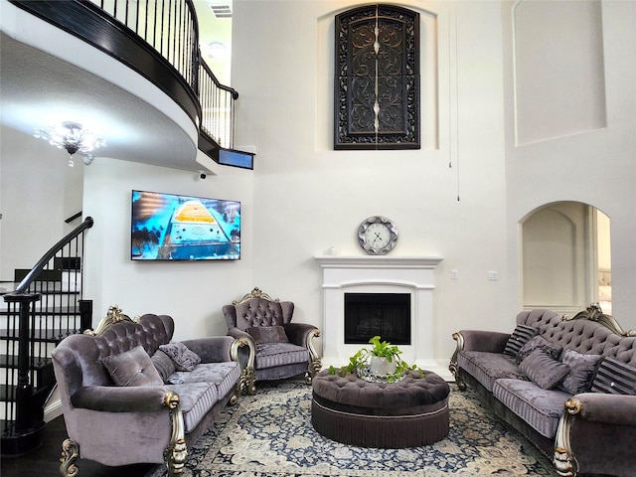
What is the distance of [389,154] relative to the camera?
5.91 metres

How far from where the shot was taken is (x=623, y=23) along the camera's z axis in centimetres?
466

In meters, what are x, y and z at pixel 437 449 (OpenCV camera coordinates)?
(0.96, 1.69, 3.20)

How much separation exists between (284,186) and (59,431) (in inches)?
154

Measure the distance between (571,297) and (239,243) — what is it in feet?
17.2

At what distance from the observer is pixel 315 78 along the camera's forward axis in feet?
19.9

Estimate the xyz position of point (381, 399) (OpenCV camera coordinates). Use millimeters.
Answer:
(505, 1291, 3193)

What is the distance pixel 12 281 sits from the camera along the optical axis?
556 cm

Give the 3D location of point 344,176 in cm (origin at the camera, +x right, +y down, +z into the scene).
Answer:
(39, -92, 592)

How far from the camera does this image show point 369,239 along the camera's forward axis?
5.82 metres

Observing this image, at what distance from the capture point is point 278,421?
3.73 metres

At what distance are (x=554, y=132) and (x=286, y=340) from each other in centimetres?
449

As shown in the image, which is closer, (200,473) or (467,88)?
(200,473)

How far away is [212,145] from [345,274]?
8.32 ft

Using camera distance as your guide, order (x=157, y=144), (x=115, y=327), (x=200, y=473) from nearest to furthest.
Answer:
(x=200, y=473)
(x=115, y=327)
(x=157, y=144)

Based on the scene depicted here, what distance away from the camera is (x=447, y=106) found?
19.4 feet

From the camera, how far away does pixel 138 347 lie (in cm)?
331

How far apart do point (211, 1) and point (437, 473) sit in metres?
7.41

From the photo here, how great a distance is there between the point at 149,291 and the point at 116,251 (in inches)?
24.6

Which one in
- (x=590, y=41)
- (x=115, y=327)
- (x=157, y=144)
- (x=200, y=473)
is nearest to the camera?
(x=200, y=473)

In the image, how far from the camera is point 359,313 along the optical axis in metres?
5.83

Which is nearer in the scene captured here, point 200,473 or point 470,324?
point 200,473

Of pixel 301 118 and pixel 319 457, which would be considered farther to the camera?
pixel 301 118
